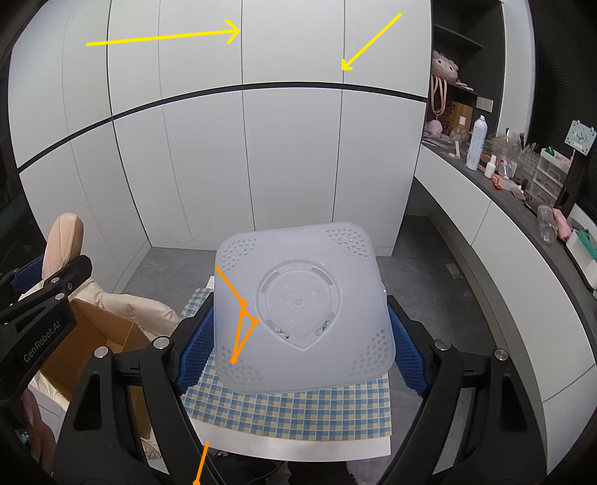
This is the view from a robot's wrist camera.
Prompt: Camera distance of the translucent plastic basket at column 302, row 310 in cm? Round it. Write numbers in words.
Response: Ten centimetres

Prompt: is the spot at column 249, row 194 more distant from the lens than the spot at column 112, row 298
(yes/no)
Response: Yes

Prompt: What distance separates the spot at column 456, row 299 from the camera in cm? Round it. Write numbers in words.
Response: One hundred nineteen centimetres

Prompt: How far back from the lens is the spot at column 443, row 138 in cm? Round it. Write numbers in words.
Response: One hundred fourteen centimetres

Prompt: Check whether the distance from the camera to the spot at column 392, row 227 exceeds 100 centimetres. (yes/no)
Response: Yes

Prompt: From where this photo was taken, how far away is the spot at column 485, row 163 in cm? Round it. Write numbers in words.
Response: Seventy-six centimetres

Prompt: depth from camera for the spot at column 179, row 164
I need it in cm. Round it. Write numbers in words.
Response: One hundred sixteen centimetres

